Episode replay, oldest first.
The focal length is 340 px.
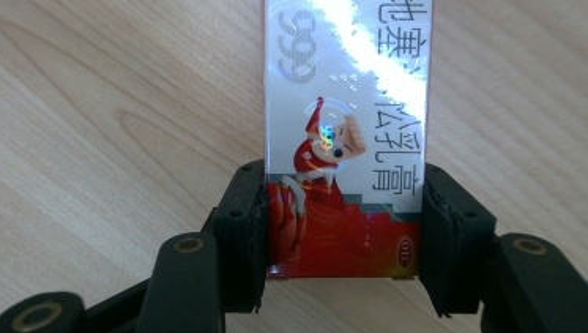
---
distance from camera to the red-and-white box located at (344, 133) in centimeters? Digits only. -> 8.5
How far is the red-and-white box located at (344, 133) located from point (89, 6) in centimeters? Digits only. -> 10.3
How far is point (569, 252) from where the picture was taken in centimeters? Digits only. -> 13.0
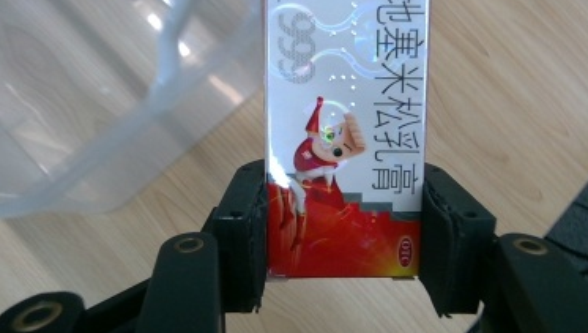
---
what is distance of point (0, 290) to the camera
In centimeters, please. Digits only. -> 22.8
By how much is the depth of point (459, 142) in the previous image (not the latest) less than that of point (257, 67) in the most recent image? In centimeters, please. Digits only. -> 14.8
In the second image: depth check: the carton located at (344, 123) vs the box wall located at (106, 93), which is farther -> box wall
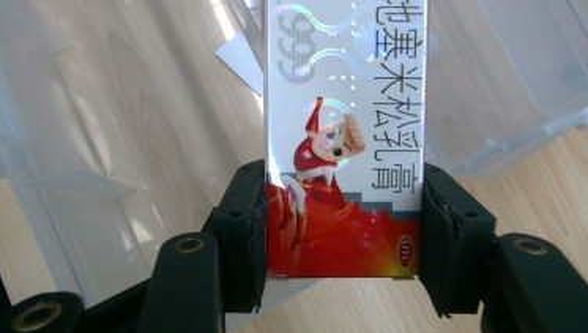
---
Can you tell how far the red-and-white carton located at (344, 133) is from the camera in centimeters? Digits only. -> 8.7
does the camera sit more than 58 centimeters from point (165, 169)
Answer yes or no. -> no
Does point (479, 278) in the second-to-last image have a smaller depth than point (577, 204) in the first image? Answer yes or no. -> yes
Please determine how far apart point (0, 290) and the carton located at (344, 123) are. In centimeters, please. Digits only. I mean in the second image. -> 26.2
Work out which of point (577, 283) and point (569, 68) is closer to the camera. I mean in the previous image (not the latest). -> point (577, 283)
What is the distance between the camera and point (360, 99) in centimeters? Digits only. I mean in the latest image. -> 8.7
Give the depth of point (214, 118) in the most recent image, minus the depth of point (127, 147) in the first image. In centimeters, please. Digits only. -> 14.8
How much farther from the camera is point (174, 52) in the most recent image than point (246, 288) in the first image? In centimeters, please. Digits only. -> 20.2
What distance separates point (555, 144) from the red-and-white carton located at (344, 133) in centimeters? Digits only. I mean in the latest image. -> 32.6
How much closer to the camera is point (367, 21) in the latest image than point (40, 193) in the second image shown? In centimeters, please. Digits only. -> 15.5
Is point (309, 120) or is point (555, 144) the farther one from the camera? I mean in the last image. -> point (555, 144)
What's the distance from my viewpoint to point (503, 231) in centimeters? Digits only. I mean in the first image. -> 12.9
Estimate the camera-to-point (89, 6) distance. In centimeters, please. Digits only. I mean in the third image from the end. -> 12.1
